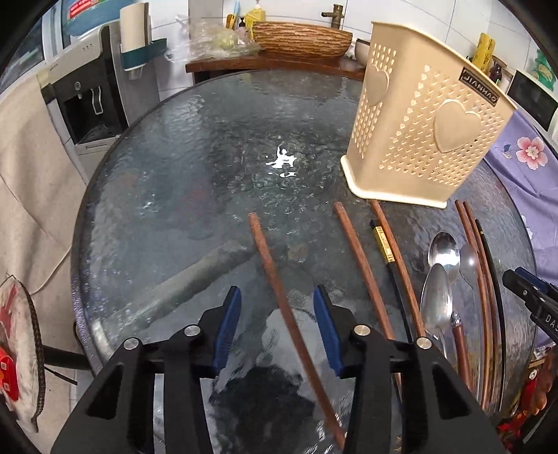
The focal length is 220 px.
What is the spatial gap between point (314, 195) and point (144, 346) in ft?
0.559

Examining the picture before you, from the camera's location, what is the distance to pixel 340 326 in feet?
0.267

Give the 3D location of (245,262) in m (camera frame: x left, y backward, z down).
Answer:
(0.024, -0.149, 0.019)

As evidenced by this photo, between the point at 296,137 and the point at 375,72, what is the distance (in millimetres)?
135

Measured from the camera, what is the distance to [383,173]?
167mm

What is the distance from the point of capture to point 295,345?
0.121 metres

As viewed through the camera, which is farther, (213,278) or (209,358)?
(213,278)

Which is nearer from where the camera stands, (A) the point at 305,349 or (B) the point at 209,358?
(B) the point at 209,358

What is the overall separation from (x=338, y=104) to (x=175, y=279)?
37.0cm

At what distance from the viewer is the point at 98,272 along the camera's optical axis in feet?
0.429

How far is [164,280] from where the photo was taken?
136 mm

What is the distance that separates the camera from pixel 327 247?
160 millimetres

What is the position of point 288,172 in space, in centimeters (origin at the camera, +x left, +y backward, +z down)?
(-1.0, -20.3, -6.1)

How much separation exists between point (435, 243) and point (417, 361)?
5.13 inches

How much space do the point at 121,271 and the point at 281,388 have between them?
0.145m

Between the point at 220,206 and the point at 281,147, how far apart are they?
104 mm

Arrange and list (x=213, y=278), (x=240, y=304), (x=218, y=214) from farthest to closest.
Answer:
(x=218, y=214)
(x=213, y=278)
(x=240, y=304)

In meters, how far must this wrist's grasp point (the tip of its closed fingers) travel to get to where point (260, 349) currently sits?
0.039

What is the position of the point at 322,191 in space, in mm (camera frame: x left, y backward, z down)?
(-40, -192, -41)

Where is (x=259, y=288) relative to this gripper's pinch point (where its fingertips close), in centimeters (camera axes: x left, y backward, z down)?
(1.3, -0.9, 0.1)

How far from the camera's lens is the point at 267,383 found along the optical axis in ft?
0.350

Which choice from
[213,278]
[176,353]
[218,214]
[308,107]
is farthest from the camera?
[308,107]

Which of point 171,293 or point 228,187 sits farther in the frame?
point 228,187

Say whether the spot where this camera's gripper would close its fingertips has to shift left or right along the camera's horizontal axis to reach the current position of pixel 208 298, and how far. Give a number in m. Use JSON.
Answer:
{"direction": "left", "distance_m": 0.046}

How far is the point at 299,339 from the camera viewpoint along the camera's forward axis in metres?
0.123

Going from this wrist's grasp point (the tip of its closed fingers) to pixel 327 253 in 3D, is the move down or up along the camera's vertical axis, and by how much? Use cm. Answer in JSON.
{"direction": "up", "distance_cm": 2.1}

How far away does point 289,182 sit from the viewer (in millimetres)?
195
